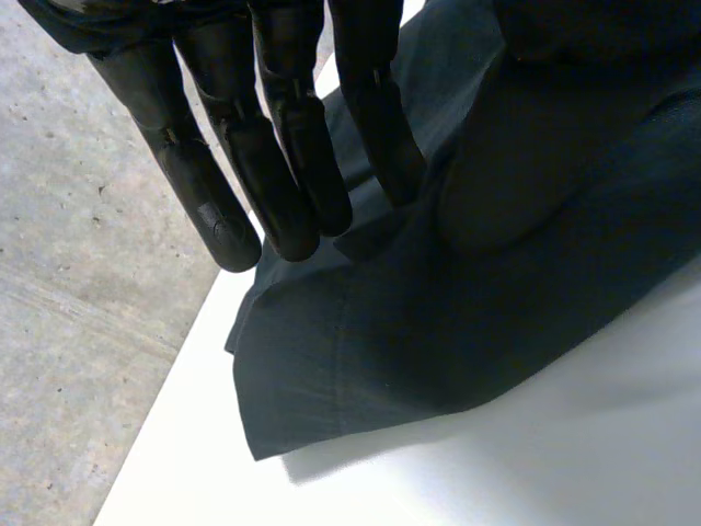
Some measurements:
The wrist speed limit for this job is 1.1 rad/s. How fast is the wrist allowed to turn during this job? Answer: The wrist may turn at up to 1.1 rad/s.
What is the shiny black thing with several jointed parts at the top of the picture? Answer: a robot hand
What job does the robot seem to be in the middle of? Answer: handling dark fabric
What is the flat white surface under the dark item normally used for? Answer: It is normally used as a work surface to put things on.
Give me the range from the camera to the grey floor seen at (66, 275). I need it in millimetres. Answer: approx. 454 millimeters
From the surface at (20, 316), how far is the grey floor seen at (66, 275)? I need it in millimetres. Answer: approx. 57 millimeters
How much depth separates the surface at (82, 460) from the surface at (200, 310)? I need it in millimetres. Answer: approx. 114 millimeters
